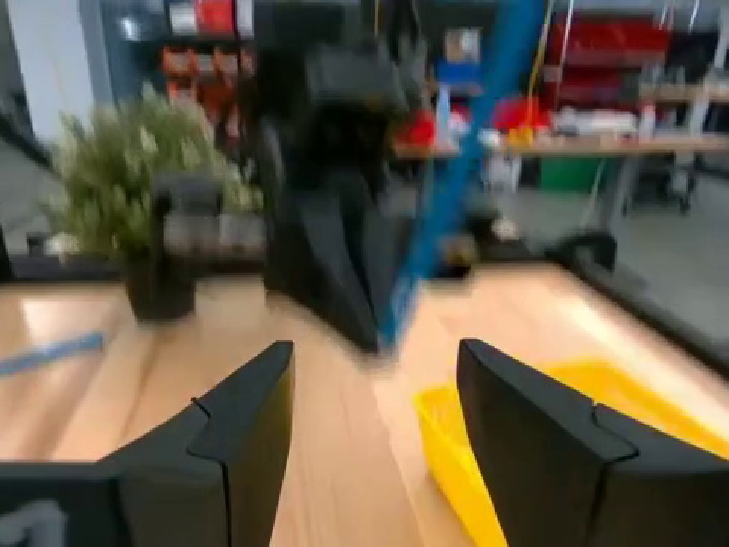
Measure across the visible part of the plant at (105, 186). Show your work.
Real size ≈ 16.2 cm
Endpoints: (47, 211), (213, 141)
Size in the image = √((213 − 47)² + (211 − 141)²) = 180 px
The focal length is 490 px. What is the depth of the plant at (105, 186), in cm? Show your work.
Depth = focal length × real size ÷ size in the image = 490 × 16.2 ÷ 180 = 44.1 cm
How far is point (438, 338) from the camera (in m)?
0.49
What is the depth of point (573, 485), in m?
0.06
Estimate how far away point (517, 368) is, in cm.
8.7
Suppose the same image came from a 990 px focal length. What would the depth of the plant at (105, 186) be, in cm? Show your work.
Depth = focal length × real size ÷ size in the image = 990 × 16.2 ÷ 180 = 89.1 cm
